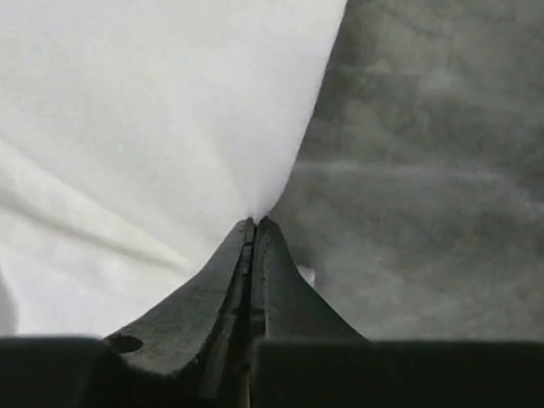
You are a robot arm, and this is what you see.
How far back from the lens is the surface at (331, 194) (mm)?
Answer:
169
What distance separates the white cloth seen at (53, 29) from the camera (mm)?
Answer:
144
Looking at this photo, is the surface at (73, 318) or the surface at (466, 244) farther from where the picture was taken?
Answer:
surface at (73, 318)
Which one is less deep in the scene, the surface at (435, 139) or the surface at (215, 348)?
Answer:
surface at (215, 348)
